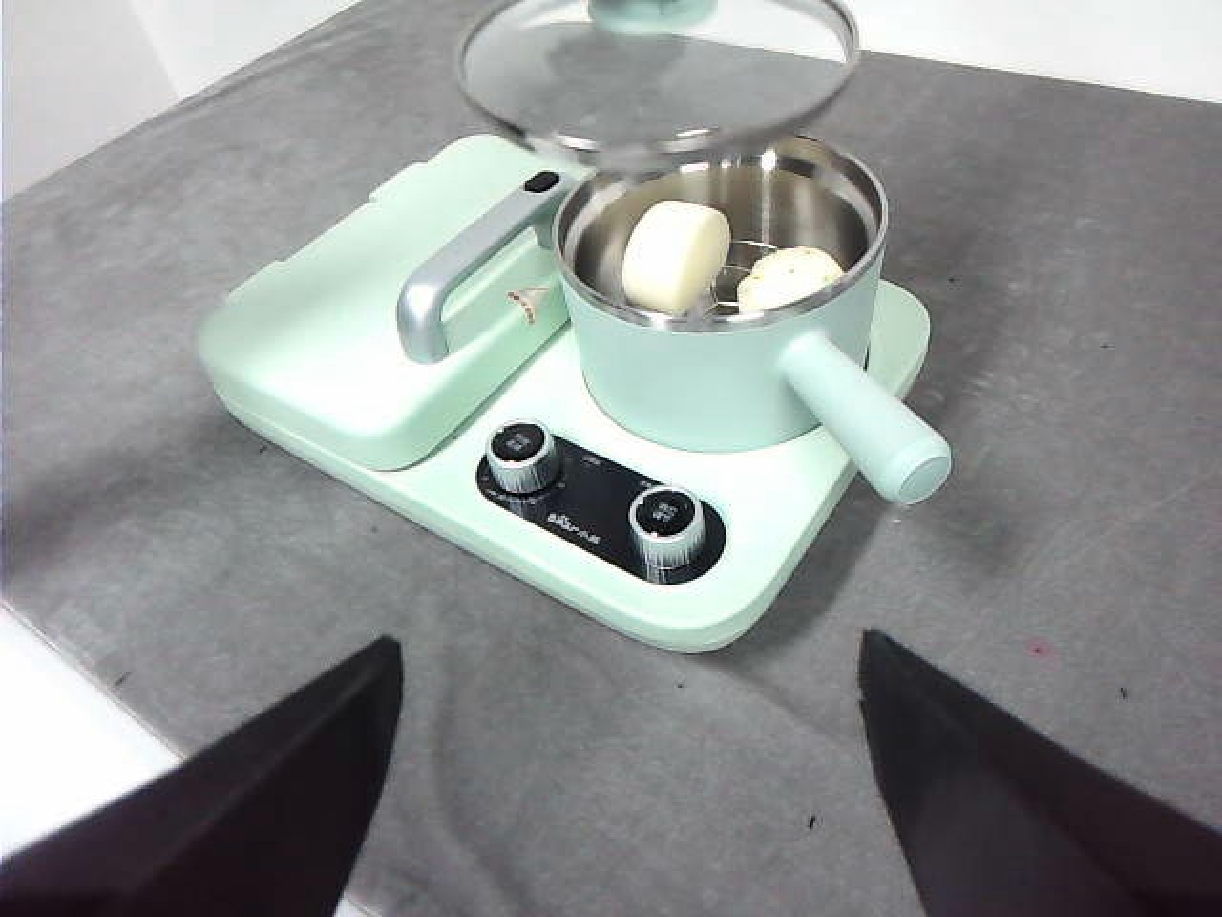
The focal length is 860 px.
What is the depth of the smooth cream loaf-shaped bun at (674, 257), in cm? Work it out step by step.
Physical size ≈ 4.9 cm
Endpoints: (626, 245), (721, 269)
Size in the image = √((721 − 626)² + (269 − 245)²) = 98 px
Depth = focal length × physical size ÷ size in the image = 860 × 4.9 ÷ 98 = 43.0 cm
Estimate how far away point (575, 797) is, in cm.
37.4
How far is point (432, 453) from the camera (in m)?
0.444
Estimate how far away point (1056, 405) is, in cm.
48.5
